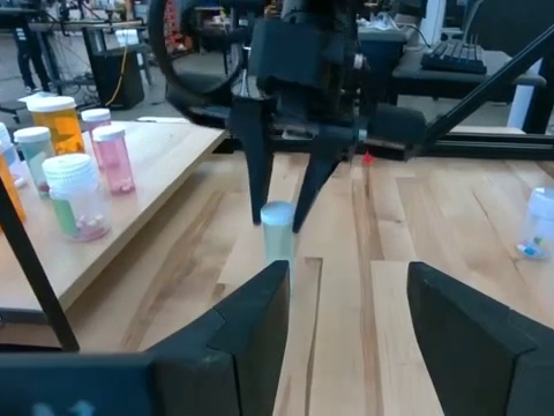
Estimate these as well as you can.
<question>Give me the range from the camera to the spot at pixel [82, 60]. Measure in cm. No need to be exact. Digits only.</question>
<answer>385</answer>
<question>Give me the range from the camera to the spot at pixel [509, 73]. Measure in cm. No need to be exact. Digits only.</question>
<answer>50</answer>
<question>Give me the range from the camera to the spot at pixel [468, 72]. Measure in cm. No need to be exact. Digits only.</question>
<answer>87</answer>
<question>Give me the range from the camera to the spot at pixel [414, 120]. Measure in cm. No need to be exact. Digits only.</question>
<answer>25</answer>
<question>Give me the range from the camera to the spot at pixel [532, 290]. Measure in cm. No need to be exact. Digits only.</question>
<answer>29</answer>
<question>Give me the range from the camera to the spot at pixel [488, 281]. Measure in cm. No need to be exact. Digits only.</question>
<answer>31</answer>
